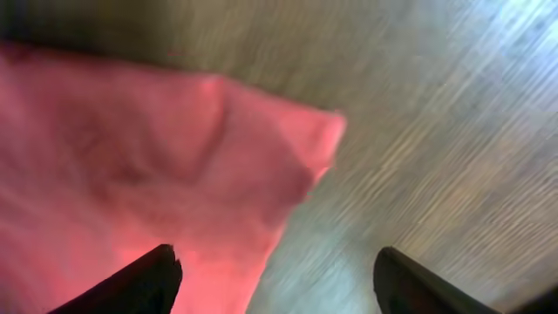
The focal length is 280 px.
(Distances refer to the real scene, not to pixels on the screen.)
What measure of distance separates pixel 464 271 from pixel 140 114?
0.20 m

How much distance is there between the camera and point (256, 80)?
12.3cm

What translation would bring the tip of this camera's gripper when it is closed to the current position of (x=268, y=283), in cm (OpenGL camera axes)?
(-0.6, -5.2, -9.8)

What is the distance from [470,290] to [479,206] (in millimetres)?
67

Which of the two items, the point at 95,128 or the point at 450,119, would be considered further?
the point at 95,128

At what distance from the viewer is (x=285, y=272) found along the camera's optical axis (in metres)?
0.18

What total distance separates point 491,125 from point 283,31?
0.10 metres

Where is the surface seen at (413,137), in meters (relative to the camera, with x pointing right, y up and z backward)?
(0.061, 0.008, -0.126)

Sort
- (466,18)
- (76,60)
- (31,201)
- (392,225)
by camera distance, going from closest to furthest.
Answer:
(466,18)
(76,60)
(392,225)
(31,201)

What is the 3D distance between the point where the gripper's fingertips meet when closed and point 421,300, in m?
0.04

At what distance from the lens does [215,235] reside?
0.575ft

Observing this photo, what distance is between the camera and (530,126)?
116 mm

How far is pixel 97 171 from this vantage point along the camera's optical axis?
0.535 feet

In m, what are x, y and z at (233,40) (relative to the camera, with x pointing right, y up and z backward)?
(-0.018, 0.048, -0.116)

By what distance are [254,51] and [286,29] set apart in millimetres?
16

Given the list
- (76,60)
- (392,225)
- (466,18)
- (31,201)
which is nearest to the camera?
(466,18)

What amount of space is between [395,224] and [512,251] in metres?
0.06

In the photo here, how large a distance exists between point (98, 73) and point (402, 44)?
13.4cm

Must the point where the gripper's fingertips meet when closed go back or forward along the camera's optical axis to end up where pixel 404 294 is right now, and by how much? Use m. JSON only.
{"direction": "back", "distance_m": 0.018}

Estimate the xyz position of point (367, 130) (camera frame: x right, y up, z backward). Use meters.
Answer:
(0.041, 0.012, -0.127)

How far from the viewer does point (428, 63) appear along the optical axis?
0.11 meters

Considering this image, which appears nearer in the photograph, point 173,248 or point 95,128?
point 95,128

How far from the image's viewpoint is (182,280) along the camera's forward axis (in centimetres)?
20.5

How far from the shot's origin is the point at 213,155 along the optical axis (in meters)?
0.14

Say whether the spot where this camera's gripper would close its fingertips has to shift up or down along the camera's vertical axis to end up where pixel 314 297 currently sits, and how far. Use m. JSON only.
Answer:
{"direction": "down", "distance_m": 0.063}

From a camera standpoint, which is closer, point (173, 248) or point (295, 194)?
point (295, 194)

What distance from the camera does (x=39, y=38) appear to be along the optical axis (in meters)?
0.13
